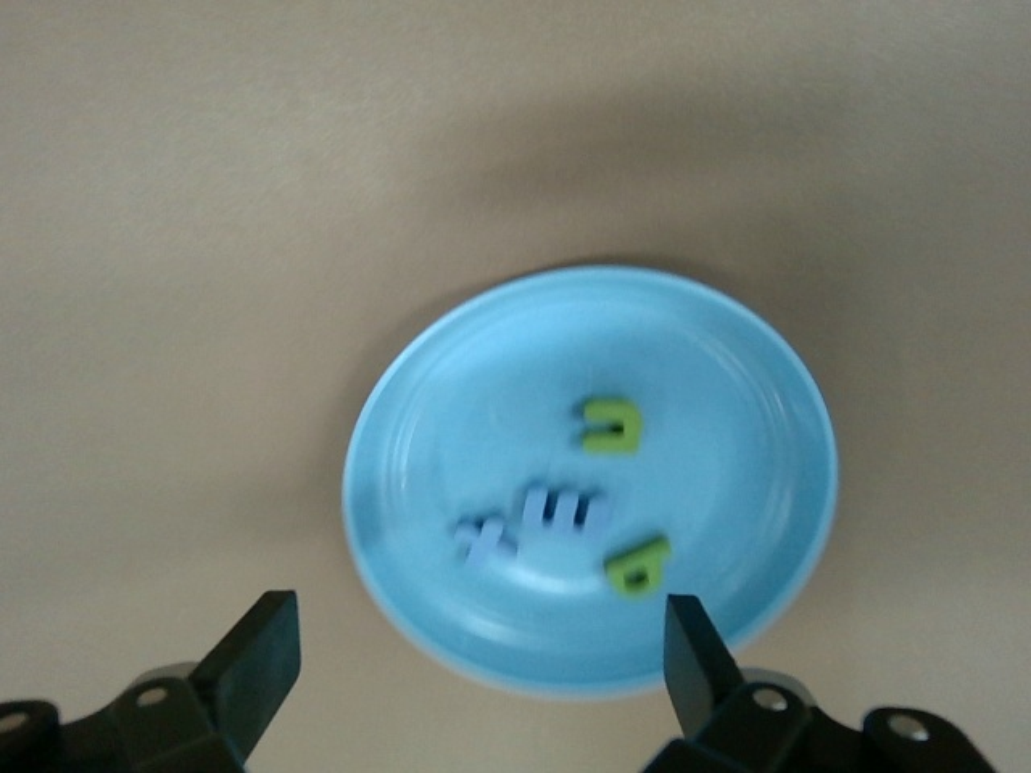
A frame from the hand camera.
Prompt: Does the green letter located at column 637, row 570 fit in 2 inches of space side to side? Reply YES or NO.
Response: YES

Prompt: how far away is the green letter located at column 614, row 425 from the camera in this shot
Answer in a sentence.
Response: The z-distance from the camera to the green letter located at column 614, row 425 is 10.4 inches.

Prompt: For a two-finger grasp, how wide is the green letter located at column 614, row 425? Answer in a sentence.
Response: The width across the green letter located at column 614, row 425 works out to 0.9 inches.

